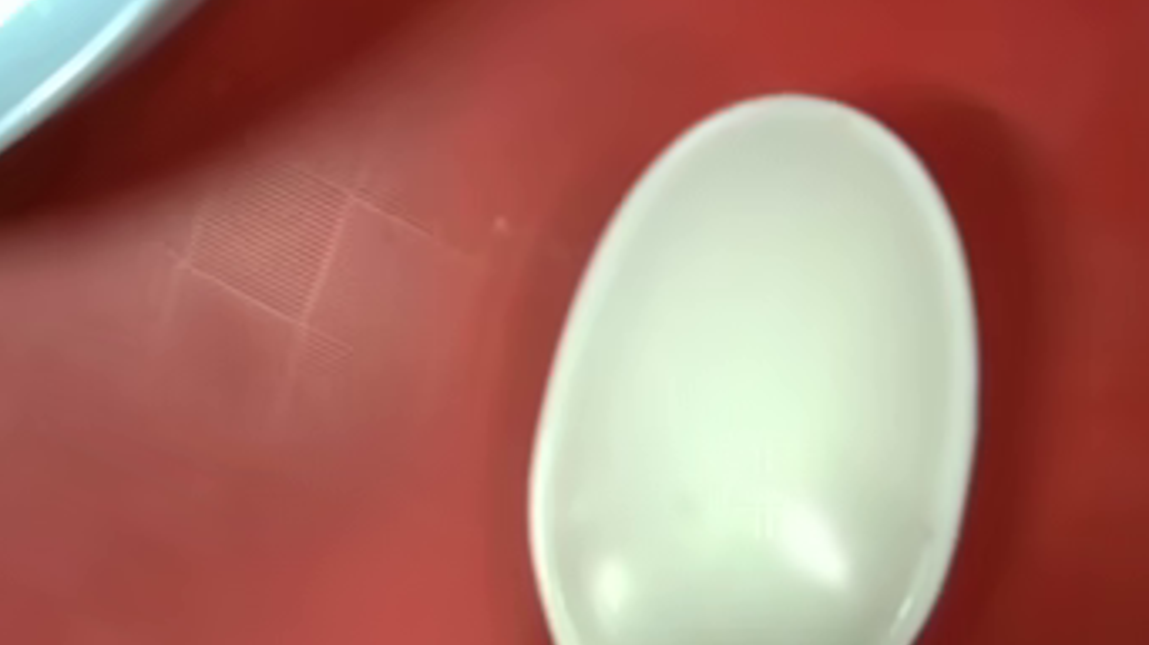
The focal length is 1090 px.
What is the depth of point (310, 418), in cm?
10.2
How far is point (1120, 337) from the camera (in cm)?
8.6
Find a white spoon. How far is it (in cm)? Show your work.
Position in the image: (754, 445)
Endpoints: (532, 545), (952, 545)
Apparent size = 952 − 532 = 420 px
Real size ≈ 3.3 cm
Depth = focal length × real size / apparent size = 1090 × 3.3 / 420 = 8.6 cm
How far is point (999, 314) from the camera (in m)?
0.088
